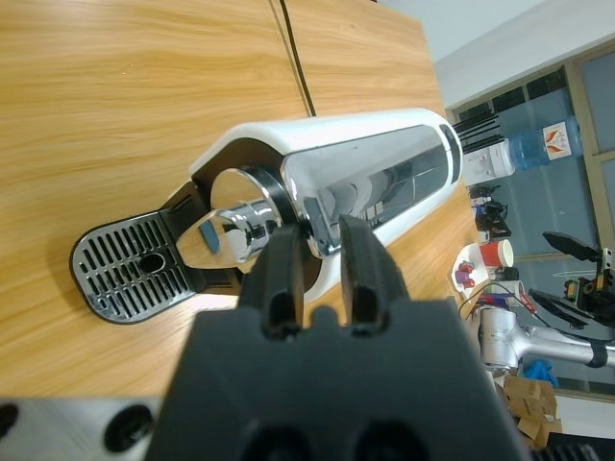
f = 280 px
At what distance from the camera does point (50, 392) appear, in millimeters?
210
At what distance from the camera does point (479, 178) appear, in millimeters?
2153
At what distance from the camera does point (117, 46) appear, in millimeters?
264
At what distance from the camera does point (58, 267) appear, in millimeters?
221
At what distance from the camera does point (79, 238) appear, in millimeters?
214
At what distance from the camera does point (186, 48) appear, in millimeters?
311
